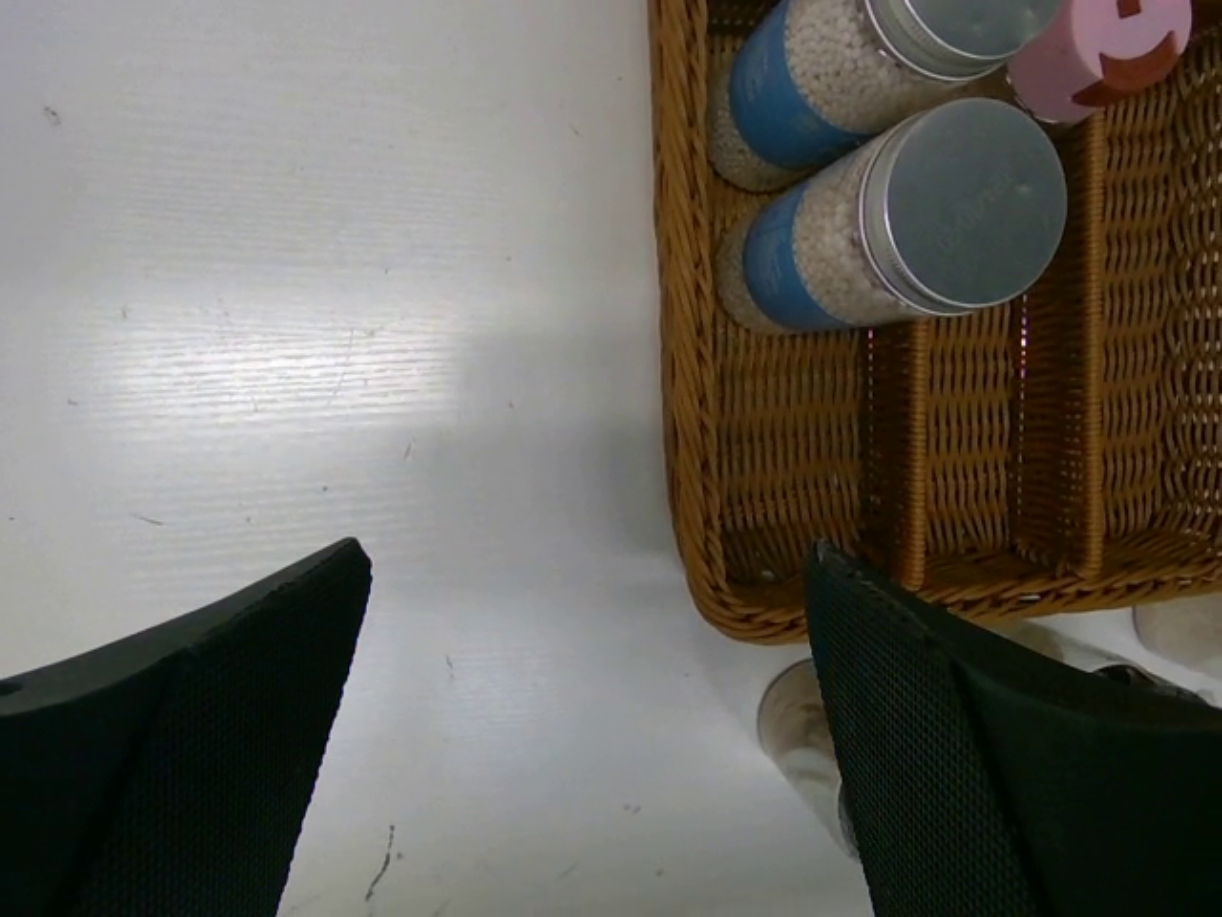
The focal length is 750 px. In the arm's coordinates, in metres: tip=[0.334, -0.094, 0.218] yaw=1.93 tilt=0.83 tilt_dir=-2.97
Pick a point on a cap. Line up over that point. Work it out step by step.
Cap: at (965, 199)
Where the gripper would land: (515, 471)
Gap right in the image ≈ 0.114 m
Gap up in the image ≈ 0.087 m
Image right, in the arm's axes = (cos(yaw), sin(yaw)) = (cos(1.93), sin(1.93)) = (-0.352, 0.936)
Image up, in the arm's axes = (-sin(yaw), cos(yaw)) = (-0.936, -0.352)
Move = gap right × image right + gap up × image up = 0.114 × (-0.352, 0.936) + 0.087 × (-0.936, -0.352) = (-0.122, 0.076) m
Target = tip + move = (0.334, -0.094) + (-0.122, 0.076) = (0.212, -0.018) m
Distance to move = √((-0.122)² + 0.076²) = 0.144 m
Already lined up (within 0.02 m)? 0.144 ≥ 0.02, so no
